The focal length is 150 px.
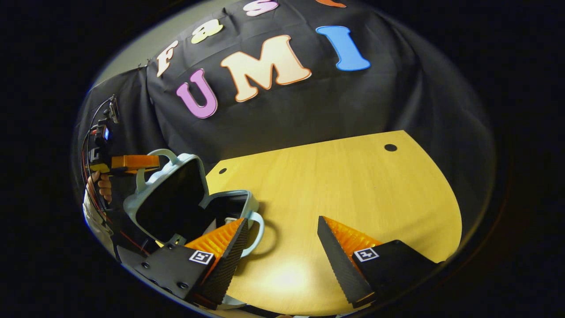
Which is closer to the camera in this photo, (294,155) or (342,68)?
(342,68)

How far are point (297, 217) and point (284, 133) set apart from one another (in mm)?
475

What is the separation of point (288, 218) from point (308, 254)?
0.138 metres

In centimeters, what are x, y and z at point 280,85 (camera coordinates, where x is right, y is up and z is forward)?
(-0.5, 38.9, 53.6)

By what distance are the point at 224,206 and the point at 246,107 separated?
0.522 metres

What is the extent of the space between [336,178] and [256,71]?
0.604 m

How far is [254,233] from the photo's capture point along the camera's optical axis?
14.37 inches

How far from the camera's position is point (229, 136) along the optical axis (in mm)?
772

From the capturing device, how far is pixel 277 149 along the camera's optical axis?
77.4 cm

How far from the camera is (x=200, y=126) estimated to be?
755 millimetres

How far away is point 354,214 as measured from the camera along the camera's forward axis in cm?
30.8

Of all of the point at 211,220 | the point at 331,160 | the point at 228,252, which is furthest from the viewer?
the point at 331,160

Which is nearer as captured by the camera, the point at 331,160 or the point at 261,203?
the point at 261,203

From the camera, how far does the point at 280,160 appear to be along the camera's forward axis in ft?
2.199

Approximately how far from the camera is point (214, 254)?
7.3cm

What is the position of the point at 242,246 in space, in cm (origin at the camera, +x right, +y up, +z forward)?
(-3.7, -8.8, 10.9)

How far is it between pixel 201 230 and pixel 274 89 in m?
0.689

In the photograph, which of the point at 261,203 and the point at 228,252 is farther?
the point at 261,203

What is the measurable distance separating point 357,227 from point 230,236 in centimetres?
30.0

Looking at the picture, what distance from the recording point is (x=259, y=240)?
27.9cm

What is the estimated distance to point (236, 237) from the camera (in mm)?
103

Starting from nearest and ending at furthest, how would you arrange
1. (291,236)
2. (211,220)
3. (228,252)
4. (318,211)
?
(228,252)
(291,236)
(318,211)
(211,220)

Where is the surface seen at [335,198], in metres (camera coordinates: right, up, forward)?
(0.155, -0.114, 0.380)
